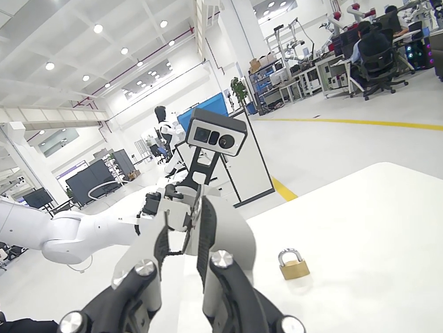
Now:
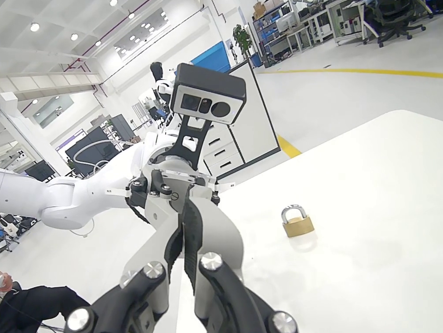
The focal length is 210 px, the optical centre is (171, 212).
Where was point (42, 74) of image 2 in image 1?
[52, 108]
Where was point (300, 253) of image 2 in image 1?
[297, 297]
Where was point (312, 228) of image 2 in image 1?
[307, 272]
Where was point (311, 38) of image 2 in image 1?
[302, 91]
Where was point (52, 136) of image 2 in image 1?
[54, 165]
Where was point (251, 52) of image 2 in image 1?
[247, 101]
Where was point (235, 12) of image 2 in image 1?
[233, 67]
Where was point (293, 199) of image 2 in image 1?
[289, 243]
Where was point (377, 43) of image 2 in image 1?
[363, 96]
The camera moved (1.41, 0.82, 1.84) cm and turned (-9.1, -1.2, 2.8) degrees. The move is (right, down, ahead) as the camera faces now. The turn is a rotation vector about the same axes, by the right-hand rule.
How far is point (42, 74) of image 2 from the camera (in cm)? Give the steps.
Match in image 1: (52, 108)
Lens distortion: too large to triangulate
Depth: about 546.8 cm
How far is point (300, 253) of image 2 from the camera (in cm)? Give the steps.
Match in image 1: (297, 297)
Lens distortion: small
Corrected for the turn = (297, 297) rotated by (9.1, 1.2, -2.8) degrees = (300, 255)
Shift in y = 255 - 253 = 2 px, too small to triangulate
Depth: about 34.1 cm
